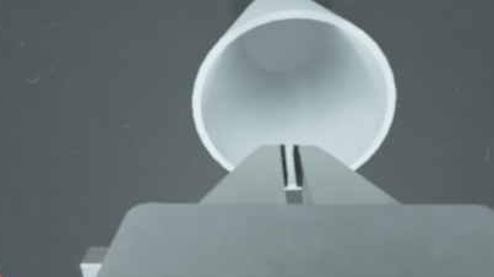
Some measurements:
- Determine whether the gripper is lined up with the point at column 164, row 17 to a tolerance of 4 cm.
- Nope.
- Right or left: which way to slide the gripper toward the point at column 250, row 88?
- I'd say left.
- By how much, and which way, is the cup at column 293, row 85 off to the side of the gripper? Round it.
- 1 cm right.
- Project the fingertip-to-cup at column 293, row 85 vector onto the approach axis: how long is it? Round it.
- 10 cm more.
